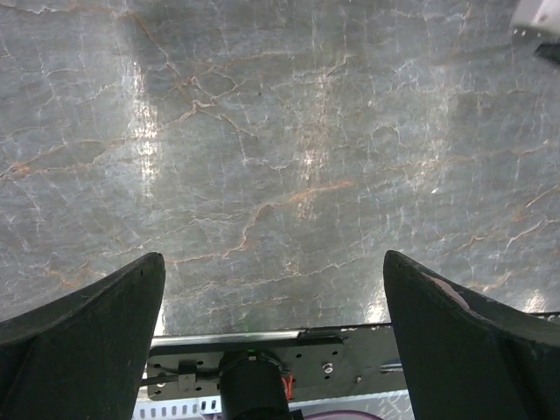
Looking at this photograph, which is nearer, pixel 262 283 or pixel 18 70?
pixel 18 70

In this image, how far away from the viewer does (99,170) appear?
0.260 m

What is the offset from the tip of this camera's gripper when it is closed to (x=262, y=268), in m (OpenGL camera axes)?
(-0.013, -0.032, -0.186)

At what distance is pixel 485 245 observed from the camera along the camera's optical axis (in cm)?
38.0

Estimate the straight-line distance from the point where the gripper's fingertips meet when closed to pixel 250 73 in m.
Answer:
0.149

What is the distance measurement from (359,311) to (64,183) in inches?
11.58

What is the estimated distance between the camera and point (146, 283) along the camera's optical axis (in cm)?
12.7

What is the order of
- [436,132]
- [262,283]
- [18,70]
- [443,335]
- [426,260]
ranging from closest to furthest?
[443,335] → [18,70] → [436,132] → [262,283] → [426,260]

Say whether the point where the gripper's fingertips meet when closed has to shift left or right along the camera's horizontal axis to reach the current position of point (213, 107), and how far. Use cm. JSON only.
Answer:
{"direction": "left", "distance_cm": 4.2}

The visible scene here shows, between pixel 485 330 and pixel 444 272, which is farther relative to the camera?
pixel 444 272

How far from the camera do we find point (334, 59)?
0.839 ft

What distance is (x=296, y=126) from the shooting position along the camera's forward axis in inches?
10.80

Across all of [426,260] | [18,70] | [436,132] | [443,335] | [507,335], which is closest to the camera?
[507,335]

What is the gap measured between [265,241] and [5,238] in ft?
0.637

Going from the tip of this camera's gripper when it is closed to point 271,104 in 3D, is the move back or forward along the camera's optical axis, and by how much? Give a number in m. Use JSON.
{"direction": "forward", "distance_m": 0.113}

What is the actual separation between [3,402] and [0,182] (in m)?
0.242

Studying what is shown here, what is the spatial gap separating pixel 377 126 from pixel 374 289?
0.170 metres

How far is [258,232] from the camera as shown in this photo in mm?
315

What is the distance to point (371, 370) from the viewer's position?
17.33 inches

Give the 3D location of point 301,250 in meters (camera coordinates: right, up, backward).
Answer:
(0.019, -0.036, -0.334)

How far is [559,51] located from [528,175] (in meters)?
0.138

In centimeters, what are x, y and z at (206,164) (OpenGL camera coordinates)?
(-5.3, 3.3, -27.5)

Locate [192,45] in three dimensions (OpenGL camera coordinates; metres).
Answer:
(-0.054, 0.102, -0.233)

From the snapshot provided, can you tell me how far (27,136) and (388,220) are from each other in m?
0.282

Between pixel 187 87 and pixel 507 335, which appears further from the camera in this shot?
pixel 187 87

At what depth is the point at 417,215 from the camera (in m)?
0.342

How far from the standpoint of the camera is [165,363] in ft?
1.183
